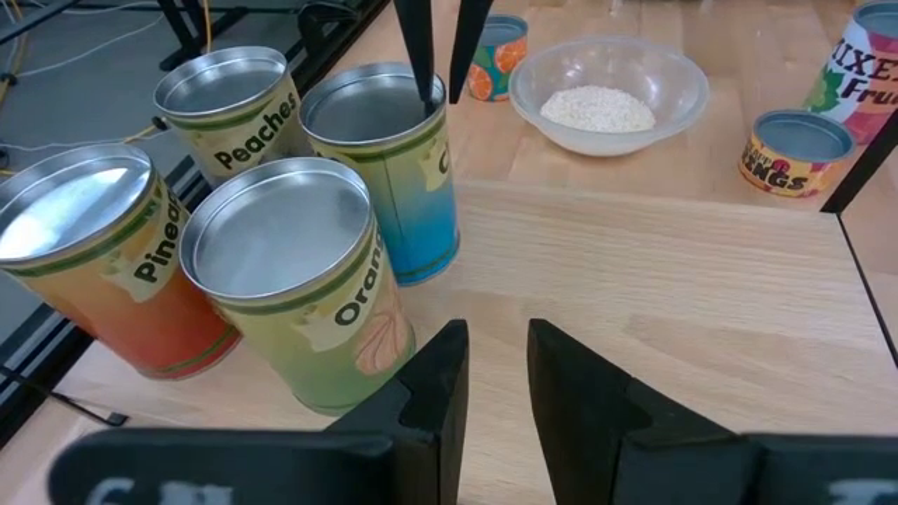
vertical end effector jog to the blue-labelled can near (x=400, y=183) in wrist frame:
Up 1.7 cm.
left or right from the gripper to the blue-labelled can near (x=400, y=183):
Left.
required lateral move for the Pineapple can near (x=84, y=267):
Left.
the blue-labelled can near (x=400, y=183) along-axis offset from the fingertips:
10.7 cm.
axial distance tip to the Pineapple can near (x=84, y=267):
6.1 cm.
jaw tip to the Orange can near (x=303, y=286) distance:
6.4 cm.
